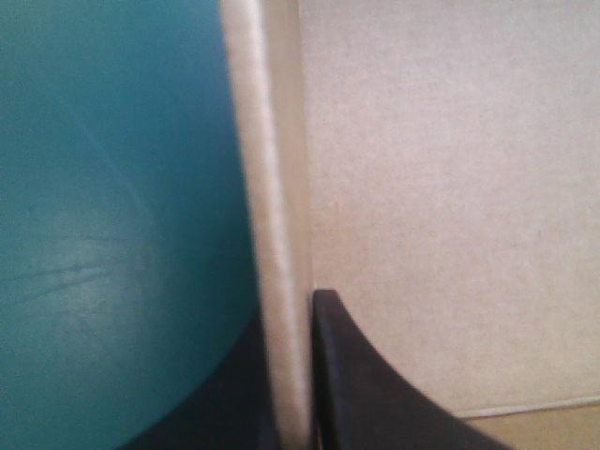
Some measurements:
Estimate the camera's range to the point at column 338, row 431. I need it in centimetres.
Answer:
6.2 centimeters.
Estimate the camera's range to the inner board near column 441, row 187. I need it in centimetres.
Answer:
17.4 centimeters.
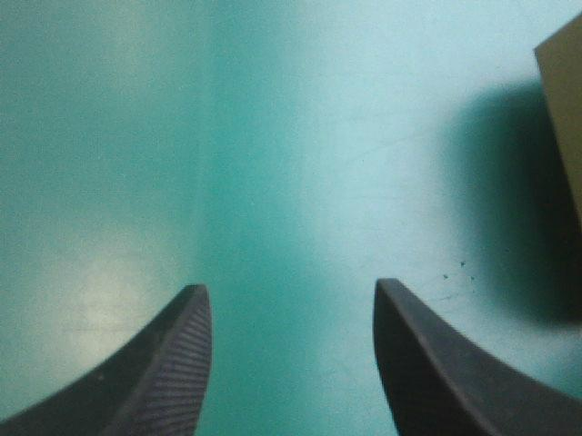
Estimate the camera's range to the point at column 263, row 387. I need it in centimetres.
Answer:
27.8 centimeters.
Estimate the camera's range to the point at column 558, row 185. I need it in centimetres.
Answer:
29.9 centimeters.
